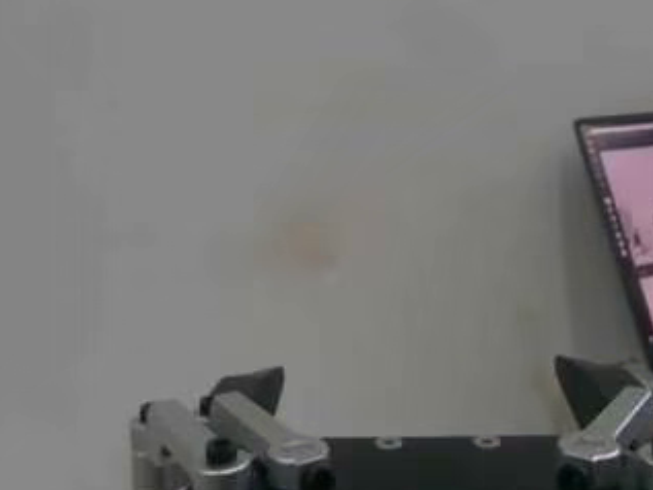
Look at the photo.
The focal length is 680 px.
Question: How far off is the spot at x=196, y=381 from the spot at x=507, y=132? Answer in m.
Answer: About 0.392 meters.

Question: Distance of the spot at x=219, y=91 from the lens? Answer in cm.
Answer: 63.6 centimeters.

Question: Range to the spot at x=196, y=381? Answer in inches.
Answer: That's 24.9 inches.

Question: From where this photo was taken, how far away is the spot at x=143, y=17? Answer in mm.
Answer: About 623 millimeters from the camera.

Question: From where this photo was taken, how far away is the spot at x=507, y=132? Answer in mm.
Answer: 689 millimeters from the camera.

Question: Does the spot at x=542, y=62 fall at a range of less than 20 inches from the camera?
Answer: No.

